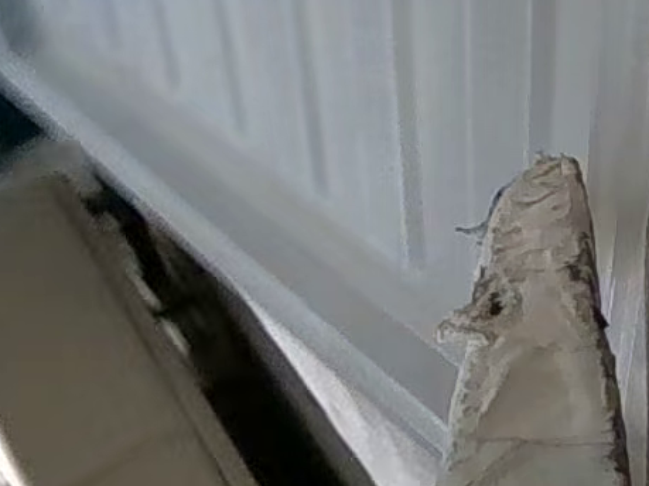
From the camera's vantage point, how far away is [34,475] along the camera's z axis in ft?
4.011

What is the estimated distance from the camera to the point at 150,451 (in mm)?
1221

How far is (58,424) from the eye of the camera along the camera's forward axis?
1.261 meters

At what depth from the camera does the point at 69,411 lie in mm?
1272

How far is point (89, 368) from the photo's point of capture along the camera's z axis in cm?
131.2

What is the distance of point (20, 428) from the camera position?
1.266m

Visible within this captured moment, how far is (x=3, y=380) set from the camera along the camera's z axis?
51.73 inches
